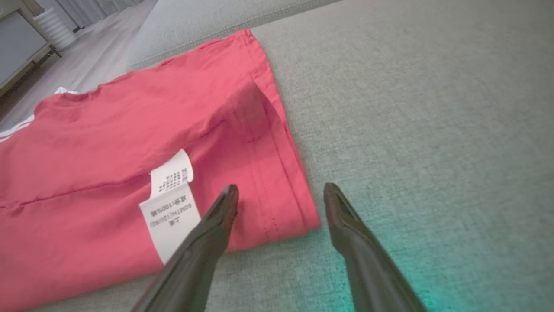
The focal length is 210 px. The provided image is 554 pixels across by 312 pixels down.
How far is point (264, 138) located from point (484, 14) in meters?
0.238

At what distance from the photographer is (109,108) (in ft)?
0.688

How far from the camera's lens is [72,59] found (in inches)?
77.26

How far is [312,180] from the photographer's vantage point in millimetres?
118

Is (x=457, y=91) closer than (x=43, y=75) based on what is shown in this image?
Yes

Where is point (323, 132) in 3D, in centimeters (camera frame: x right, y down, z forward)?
(2.9, -2.5, 13.4)

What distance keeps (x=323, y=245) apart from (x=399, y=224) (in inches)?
1.43

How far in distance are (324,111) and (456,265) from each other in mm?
108

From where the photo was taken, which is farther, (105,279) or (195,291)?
(105,279)

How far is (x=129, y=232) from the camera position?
117mm

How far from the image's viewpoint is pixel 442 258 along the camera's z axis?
0.287 feet

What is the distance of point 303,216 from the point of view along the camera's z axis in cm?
10.2

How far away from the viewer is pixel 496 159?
0.103 m

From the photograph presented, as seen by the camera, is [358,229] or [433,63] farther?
[433,63]

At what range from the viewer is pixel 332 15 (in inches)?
9.30

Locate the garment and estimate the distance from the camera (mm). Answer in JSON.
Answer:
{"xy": [130, 143], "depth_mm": 164}

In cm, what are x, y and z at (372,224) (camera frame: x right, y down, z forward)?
(4.5, 2.4, 10.0)

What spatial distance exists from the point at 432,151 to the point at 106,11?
4220 millimetres
